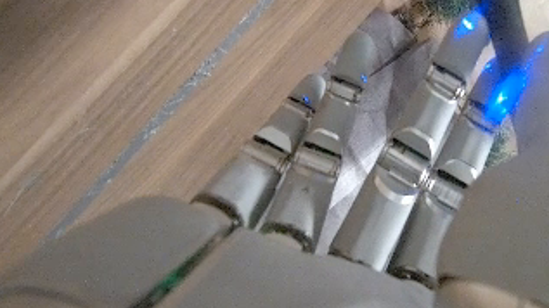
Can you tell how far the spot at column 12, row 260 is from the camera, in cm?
Around 34.9 cm.
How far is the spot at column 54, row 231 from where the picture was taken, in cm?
Around 36.4 cm.
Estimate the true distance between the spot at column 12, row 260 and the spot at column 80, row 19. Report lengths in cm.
Around 20.2 cm.
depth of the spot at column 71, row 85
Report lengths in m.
Around 0.260 m.
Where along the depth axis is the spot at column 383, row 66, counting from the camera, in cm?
Around 57.9 cm.
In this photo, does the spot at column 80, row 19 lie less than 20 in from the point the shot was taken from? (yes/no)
Yes.
